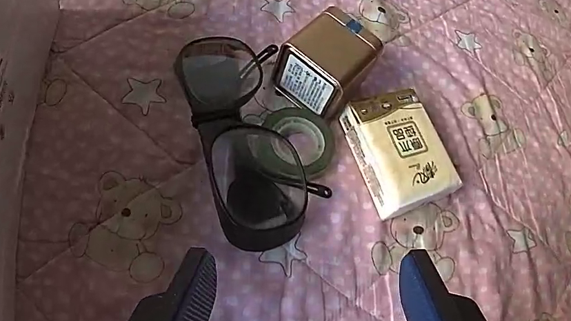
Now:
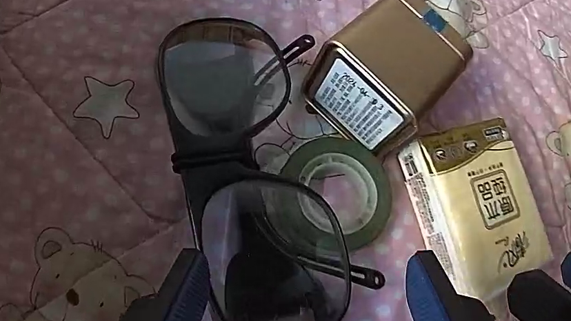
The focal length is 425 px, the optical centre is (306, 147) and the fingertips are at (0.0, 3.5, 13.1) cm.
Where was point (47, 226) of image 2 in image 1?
[107, 170]
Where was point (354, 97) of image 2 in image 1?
[303, 79]
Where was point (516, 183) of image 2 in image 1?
[424, 130]
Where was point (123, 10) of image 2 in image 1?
[149, 35]
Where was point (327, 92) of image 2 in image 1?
[286, 78]
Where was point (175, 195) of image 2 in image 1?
[193, 146]
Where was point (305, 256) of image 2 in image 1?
[277, 177]
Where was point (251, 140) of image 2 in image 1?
[239, 109]
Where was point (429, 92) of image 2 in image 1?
[349, 69]
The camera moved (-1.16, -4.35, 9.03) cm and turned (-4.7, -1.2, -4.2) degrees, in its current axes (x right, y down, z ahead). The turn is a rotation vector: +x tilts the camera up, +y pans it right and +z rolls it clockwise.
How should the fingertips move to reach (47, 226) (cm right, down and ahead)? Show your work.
Same point in image 1: (107, 170)
Lens distortion: too large to triangulate
Estimated depth: about 13.9 cm
Right of the camera: about -10.0 cm
Down from the camera: about 3.0 cm
Offset = (right, down, depth) - fingertips = (-10.0, 3.0, 13.9) - (0.0, 3.5, 13.1) = (-10.0, -0.5, 0.8) cm
Between the fingers? no
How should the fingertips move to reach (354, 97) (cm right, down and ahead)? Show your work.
Same point in image 1: (303, 79)
Lens distortion: small
Without the rotation = (303, 79) rotated by (4.7, 1.2, 4.2) degrees = (318, 43)
Shift in y = 43 - 97 = -54 px
Pixels from centre = 43 - 147 = -104 px
Depth = (focal length * move down - pixels from centre * move ahead) / shift = (425 * (-4.35) - (-104) * 9.03) / (-54) = (-1848.75 - (-939.12)) / (-54) = -909.63 / (-54) = 16.8 cm
Right of the camera = (x - centre x) * depth / focal length = (354 - 306) * 16.8 / 425 = 1.9 cm
Down from the camera = (y - centre y) * depth / focal length = (97 - 147) * 16.8 / 425 = -2.0 cm
Offset = (right, down, depth) - fingertips = (1.9, -2.0, 16.8) - (0.0, 3.5, 13.1) = (1.9, -5.5, 3.7) cm
Between the fingers? no
